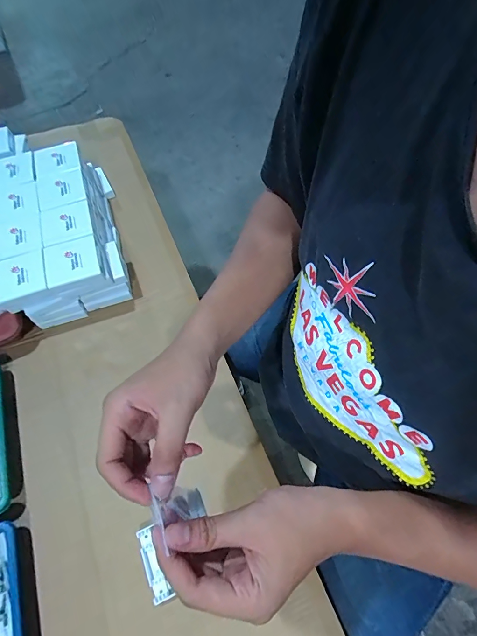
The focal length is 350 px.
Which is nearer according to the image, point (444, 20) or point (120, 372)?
point (444, 20)

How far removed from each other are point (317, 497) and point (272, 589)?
0.070m

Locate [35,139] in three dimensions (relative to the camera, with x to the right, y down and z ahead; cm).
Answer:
(-43.6, -38.3, 75.9)

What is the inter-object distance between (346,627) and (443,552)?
0.263 meters

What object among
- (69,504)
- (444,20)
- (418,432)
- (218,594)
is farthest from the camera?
(69,504)

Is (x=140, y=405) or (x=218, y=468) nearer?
(x=140, y=405)

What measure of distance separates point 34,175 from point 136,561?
0.659 meters

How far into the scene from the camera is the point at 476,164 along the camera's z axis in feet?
0.589

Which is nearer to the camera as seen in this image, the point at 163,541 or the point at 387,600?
the point at 163,541

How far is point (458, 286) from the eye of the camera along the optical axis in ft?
0.620

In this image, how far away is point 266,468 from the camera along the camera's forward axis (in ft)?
1.690

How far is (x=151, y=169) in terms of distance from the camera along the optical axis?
63.26 inches

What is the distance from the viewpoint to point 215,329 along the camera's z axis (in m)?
0.320

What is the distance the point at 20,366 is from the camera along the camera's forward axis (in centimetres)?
58.1

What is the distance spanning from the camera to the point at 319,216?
29.9 cm

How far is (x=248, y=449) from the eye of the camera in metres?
0.519

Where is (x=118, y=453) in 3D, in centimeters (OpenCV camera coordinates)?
(-9.2, 10.5, 26.8)

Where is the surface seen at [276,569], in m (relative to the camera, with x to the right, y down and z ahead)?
(0.027, 0.175, 0.239)

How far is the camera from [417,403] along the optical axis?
239 mm

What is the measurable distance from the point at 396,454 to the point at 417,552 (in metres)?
0.071

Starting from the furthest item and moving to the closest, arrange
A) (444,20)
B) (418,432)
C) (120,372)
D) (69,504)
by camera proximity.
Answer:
(120,372) > (69,504) > (418,432) > (444,20)

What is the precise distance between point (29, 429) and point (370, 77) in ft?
1.995

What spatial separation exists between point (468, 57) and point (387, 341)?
16.9 cm
